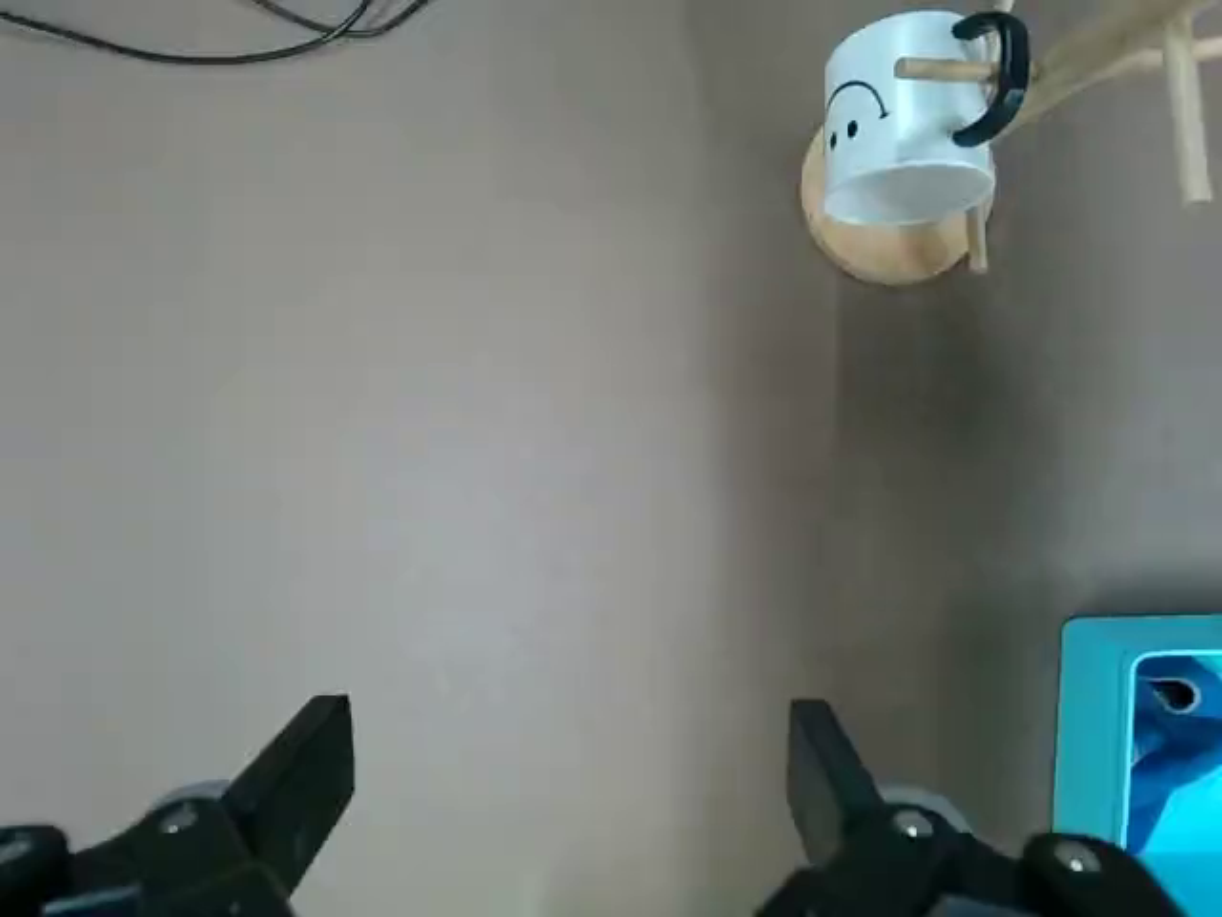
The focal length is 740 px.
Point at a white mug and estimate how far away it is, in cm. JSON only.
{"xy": [905, 142], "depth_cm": 38.0}
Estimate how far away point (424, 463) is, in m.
0.618
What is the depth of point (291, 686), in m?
0.643
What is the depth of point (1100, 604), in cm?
62.9
